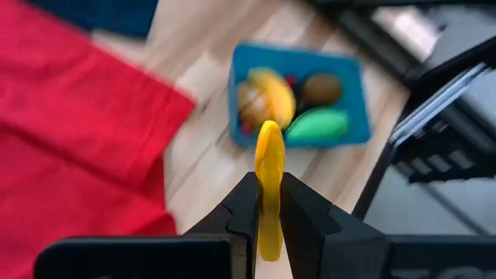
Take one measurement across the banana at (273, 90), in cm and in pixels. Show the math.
Physical size ≈ 8.3 cm
Edges: (260, 68), (290, 120)
Size in the image = √((290 − 260)² + (120 − 68)²) = 60 px
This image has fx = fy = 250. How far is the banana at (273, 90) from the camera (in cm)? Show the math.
Distance = focal length × physical size ÷ size in the image = 250 × 8.3 ÷ 60 = 34.6 cm
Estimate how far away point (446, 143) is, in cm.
48.8
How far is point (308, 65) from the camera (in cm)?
35.5
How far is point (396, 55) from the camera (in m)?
0.462
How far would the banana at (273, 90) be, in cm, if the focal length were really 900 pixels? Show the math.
Distance = focal length × physical size ÷ size in the image = 900 × 8.3 ÷ 60 = 124.5 cm
